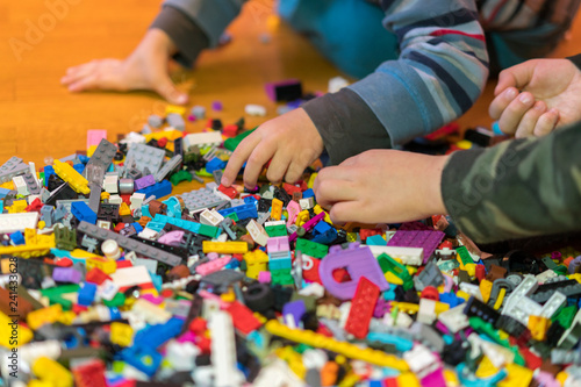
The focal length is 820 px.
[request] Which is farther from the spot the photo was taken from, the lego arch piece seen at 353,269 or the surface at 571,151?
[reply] lego arch piece seen at 353,269
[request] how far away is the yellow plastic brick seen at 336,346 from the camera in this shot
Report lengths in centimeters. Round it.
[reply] 50
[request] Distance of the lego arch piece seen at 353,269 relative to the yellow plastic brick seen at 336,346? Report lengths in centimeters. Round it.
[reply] 8
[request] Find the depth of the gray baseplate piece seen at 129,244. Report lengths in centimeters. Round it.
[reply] 57
